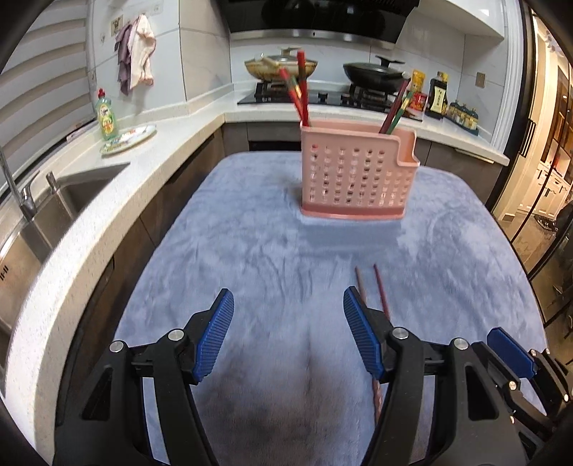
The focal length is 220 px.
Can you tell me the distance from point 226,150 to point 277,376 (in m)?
0.783

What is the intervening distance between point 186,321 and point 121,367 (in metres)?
0.198

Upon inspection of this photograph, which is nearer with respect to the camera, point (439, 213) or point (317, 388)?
point (317, 388)

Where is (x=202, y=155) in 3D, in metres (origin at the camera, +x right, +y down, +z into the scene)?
(-0.244, -0.223, 0.576)

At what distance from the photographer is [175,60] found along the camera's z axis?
51.9 cm

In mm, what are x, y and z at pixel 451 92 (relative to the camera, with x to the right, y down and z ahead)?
(1070, -909, 908)

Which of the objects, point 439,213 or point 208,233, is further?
point 439,213

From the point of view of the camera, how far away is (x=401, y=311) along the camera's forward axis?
230 millimetres

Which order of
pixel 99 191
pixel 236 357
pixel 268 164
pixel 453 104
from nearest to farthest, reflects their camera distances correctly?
pixel 236 357, pixel 99 191, pixel 268 164, pixel 453 104

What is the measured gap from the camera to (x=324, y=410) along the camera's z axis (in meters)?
0.158

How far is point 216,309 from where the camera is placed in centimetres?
9.5

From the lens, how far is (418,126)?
644mm

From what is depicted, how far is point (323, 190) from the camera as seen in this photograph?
1.068 ft

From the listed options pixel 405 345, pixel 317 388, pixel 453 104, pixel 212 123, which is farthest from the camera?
pixel 453 104

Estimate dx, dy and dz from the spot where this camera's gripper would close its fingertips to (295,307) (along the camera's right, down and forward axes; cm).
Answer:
(1.0, 5.1, 11.4)

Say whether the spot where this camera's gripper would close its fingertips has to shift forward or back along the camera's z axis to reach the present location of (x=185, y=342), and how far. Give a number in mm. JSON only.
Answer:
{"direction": "back", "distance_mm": 62}

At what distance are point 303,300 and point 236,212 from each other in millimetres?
196

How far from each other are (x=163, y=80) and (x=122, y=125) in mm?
290

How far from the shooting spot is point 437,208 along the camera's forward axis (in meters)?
0.372

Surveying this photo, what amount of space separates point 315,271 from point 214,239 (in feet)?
0.519

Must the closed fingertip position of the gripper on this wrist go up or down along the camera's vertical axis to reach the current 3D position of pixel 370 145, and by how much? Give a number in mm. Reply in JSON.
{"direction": "up", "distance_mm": 151}

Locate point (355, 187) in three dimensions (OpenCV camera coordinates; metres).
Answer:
(0.101, -0.067, 0.313)

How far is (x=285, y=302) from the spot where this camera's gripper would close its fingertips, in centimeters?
12.7

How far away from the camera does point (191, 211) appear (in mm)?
377

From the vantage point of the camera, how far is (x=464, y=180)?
0.756 meters

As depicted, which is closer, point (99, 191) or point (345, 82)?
point (99, 191)

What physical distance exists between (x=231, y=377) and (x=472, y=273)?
1.214ft
